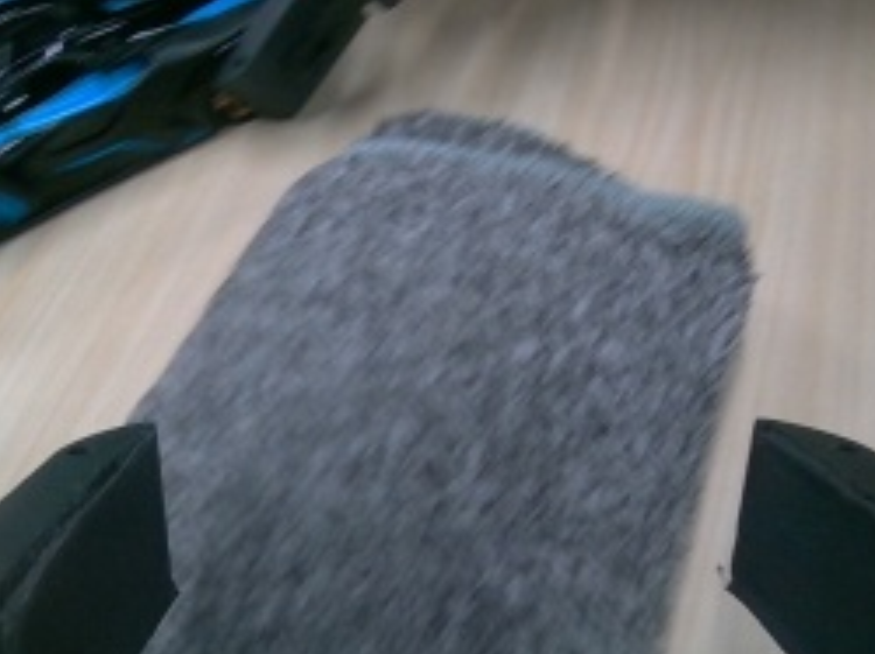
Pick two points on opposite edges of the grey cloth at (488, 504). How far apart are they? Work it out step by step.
Real span ≈ 12.0 cm
Edge pixels: (135, 415), (688, 555)
Apparent span = √((688 - 135)² + (555 - 415)²) = 570 px
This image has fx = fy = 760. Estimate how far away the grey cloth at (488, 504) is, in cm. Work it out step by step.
Distance = focal length · real span / apparent span = 760 · 12.0 / 570 = 16.0 cm
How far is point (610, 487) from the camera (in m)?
0.155
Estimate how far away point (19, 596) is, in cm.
6.5
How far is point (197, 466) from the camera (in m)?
0.157
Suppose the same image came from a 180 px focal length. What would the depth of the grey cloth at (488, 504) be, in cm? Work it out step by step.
Distance = focal length · real span / apparent span = 180 · 12.0 / 570 = 3.8 cm
